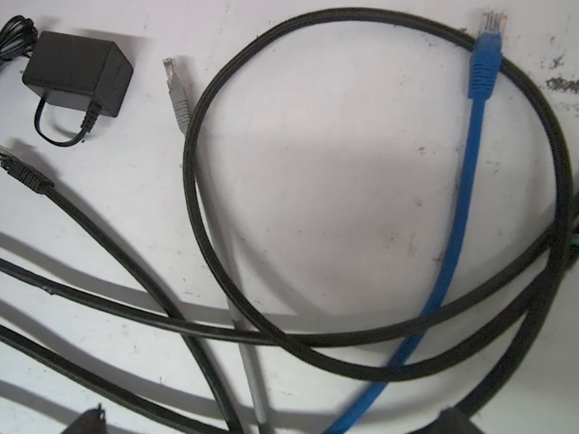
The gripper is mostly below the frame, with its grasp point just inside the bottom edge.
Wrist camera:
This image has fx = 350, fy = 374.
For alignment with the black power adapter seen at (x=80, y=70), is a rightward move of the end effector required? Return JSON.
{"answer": false}
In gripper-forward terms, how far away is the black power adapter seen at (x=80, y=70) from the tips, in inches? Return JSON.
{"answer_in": 6.1}
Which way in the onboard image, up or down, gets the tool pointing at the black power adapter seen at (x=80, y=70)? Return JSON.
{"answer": "up"}
